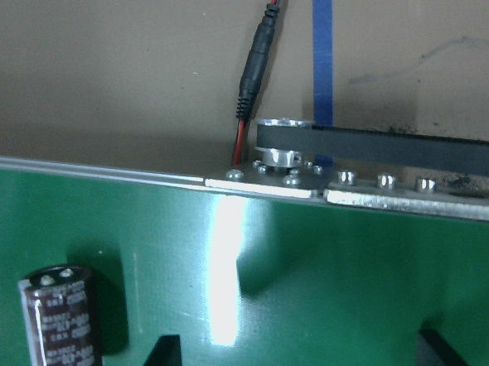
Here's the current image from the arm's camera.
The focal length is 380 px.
The capacitor @ (58, 294) on the left side of the tool? (yes/no)
yes
Along the approach axis only, how far from the fingertips to the capacitor @ (58, 294)? Answer in cm. Digits only.
1
